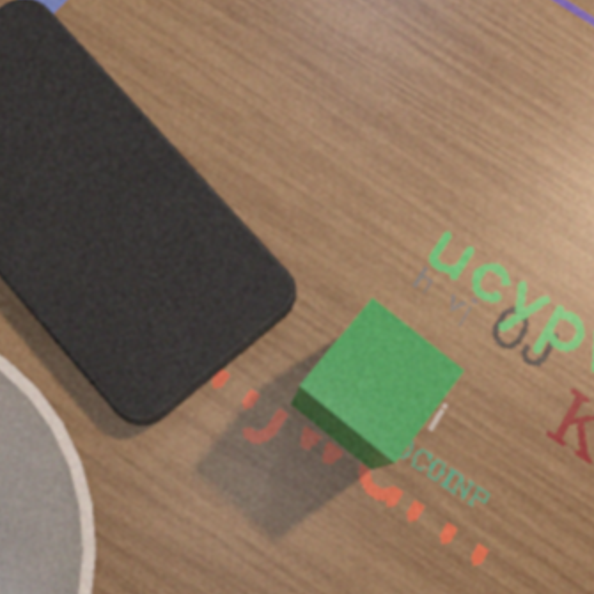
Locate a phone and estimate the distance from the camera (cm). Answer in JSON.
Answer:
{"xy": [82, 208], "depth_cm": 22.3}

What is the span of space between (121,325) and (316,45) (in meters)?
0.131

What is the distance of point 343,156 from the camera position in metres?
0.247

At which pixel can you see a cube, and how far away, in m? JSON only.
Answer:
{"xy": [376, 387], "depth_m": 0.187}

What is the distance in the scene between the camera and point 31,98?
233 mm

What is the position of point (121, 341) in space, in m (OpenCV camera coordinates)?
(-0.055, 0.014, 0.210)

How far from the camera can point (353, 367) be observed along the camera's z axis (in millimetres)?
188

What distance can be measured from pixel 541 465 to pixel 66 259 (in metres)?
0.170

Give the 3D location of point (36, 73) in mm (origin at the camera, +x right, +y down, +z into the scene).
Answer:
(-89, -76, 236)

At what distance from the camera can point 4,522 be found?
19.5cm

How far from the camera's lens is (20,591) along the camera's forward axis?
0.611 feet

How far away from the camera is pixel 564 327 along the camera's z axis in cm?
23.4

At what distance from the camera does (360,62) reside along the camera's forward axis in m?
0.260

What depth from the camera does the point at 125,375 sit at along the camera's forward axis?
0.207 m
